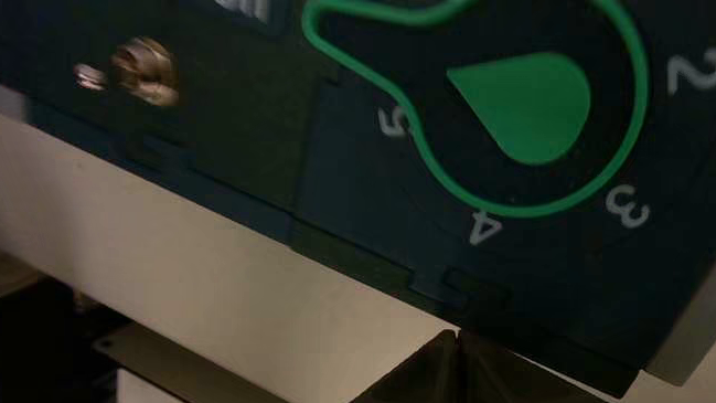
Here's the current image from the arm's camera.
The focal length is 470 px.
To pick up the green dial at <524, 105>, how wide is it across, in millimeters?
Roughly 19 mm.
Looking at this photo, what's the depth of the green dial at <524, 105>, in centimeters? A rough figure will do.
Roughly 8 cm.
